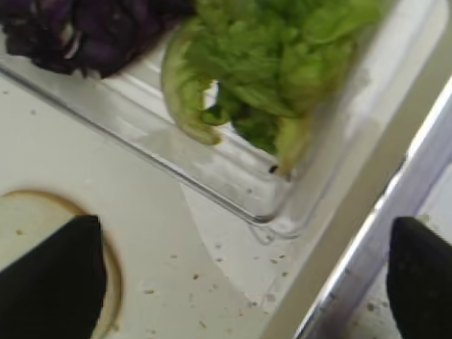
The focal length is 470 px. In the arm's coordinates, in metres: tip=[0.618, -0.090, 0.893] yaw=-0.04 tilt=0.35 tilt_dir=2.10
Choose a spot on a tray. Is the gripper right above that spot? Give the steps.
Tray: at (123, 108)
Spot straight below the gripper: (288, 171)
Error right in the image ≈ -0.085 m
Error up in the image ≈ 0.030 m
Image right, in the arm's axes = (cos(yaw), sin(yaw)) = (cos(-0.04), sin(-0.04)) = (0.999, -0.040)
Image up, in the arm's axes = (-sin(yaw), cos(yaw)) = (0.040, 0.999)
Move = error right * image right + error up * image up = -0.085 * (0.999, -0.040) + 0.030 * (0.040, 0.999) = (-0.084, 0.033) m
Goal = tip + move = (0.618, -0.090) + (-0.084, 0.033) = (0.534, -0.057) m
Length of the move = sqrt((-0.084)^2 + 0.033^2) = 0.090 m
Lined up (within 0.02 m)? 0.090 >= 0.02, so no
